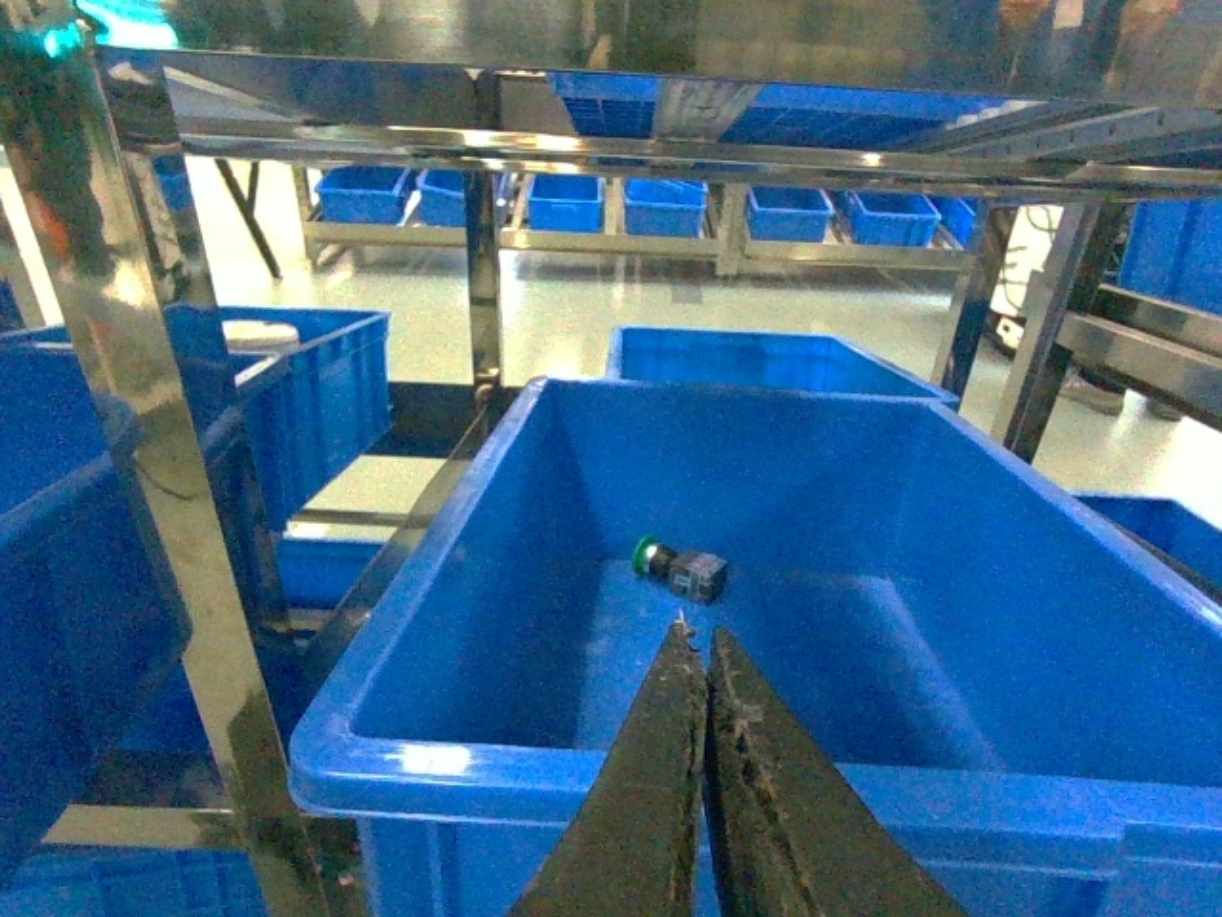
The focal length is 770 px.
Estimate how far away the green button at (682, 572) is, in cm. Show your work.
Real span ~ 8.3 cm
Edge pixels: (632, 559), (724, 583)
Span in pixels = sqrt((724 - 632)**2 + (583 - 559)**2) = 95 px
Depth = focal length * real span / span in pixels = 770 * 8.3 / 95 = 67.3 cm
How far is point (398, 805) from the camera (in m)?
0.214
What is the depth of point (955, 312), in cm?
103.7
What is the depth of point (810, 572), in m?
0.708
